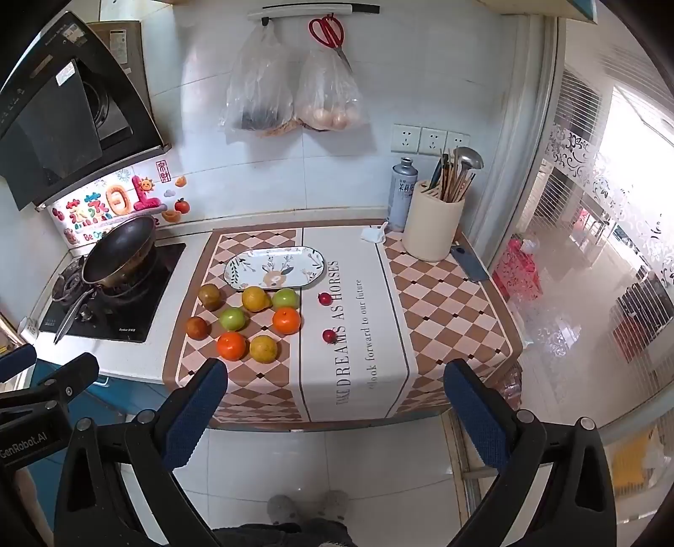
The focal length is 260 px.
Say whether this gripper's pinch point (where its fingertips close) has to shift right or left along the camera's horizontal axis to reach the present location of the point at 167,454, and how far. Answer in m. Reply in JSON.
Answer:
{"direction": "left", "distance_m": 0.053}

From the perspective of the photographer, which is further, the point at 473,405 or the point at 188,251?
the point at 188,251

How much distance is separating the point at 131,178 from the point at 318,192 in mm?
686

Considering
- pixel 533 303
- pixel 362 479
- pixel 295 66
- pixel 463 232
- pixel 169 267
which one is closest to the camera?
pixel 295 66

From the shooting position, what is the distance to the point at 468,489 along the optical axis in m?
0.833

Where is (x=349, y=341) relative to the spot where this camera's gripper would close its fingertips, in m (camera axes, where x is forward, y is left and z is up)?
(0.437, -0.029, -0.087)

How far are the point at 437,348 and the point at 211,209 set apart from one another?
82.2cm

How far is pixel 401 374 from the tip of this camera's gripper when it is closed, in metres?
0.435

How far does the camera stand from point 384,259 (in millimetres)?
748

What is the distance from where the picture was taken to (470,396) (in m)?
0.083

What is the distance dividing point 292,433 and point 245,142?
1211 mm

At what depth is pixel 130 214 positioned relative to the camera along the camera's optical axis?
29.48 inches

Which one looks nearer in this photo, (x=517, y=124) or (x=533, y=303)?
(x=517, y=124)

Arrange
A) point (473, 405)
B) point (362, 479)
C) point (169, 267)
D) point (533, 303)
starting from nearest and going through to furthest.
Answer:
1. point (473, 405)
2. point (533, 303)
3. point (169, 267)
4. point (362, 479)

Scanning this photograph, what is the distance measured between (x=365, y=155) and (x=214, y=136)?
46.1 centimetres

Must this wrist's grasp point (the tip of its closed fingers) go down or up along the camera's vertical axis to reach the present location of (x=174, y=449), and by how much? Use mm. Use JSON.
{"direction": "down", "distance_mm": 17}

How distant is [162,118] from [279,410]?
90.5 centimetres

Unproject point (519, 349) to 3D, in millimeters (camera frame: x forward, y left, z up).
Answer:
(534, -476, -163)

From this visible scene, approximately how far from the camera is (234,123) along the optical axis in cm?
49.3

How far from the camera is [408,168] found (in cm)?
69.4

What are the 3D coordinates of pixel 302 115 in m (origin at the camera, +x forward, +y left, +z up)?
(0.561, 0.085, 0.440)

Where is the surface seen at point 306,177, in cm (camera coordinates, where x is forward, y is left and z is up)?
(76.5, 9.2, 34.1)

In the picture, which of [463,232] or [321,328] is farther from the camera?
[463,232]

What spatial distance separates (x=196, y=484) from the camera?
0.854 meters

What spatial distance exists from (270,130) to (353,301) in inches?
19.53

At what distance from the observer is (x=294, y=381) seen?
50.3cm

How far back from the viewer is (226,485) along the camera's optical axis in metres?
0.880
